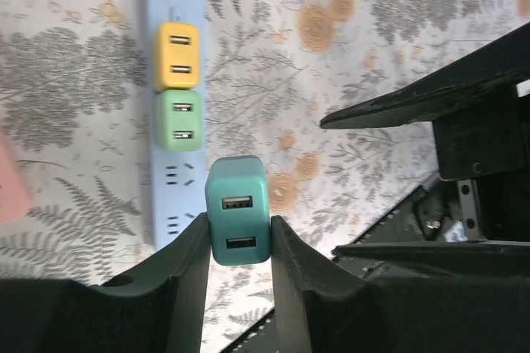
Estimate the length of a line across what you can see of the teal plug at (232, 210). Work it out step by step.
Physical size ≈ 2.5 cm
Edge pixels: (207, 213), (269, 208)
Apparent size = √((269 - 207)² + (213 - 208)²) = 62 px
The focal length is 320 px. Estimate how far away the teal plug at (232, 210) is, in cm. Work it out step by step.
Depth = focal length × physical size / apparent size = 320 × 2.5 / 62 = 12.9 cm
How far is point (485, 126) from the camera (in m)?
0.166
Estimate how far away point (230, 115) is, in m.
0.298
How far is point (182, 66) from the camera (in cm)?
20.5
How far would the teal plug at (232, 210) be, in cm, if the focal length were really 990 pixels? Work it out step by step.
Depth = focal length × physical size / apparent size = 990 × 2.5 / 62 = 39.9 cm
